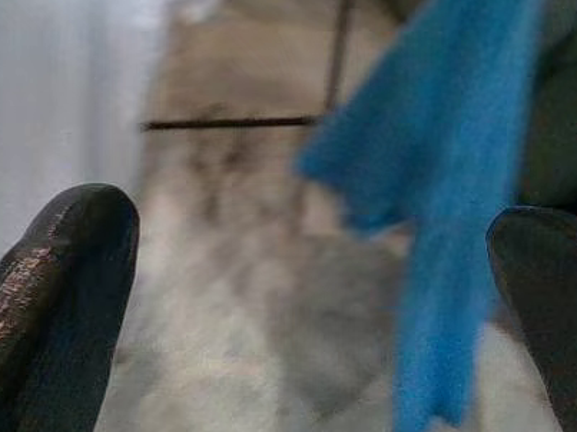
how about the surface at (215,242), is it farther than 2000 mm from the camera
Reply YES or NO. Answer: NO.
Say the depth of the surface at (319,225). Answer: 1002 mm.
I'm trying to figure out if the surface at (299,355) or the surface at (123,225) is closer to the camera. Which? Answer: The surface at (123,225).
The surface at (215,242) is how far from the surface at (299,355)? Answer: 220 mm.
